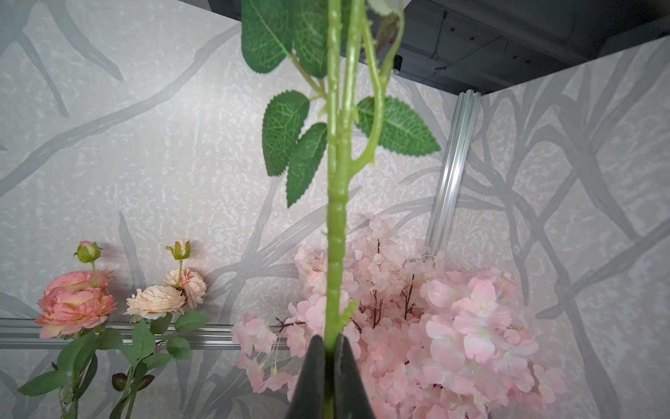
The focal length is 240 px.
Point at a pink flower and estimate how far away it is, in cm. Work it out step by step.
Pixel: (73, 310)
Endpoints: (72, 291), (77, 332)
Apparent size = sqrt((77 - 72)^2 + (332 - 291)^2) = 41 px
Physical size: about 5.3 cm
Depth = focal length * physical size / apparent size = 240 * 5.3 / 41 = 31.0 cm
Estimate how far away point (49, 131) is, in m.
0.383
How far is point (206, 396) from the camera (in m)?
0.525
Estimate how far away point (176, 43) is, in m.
0.398
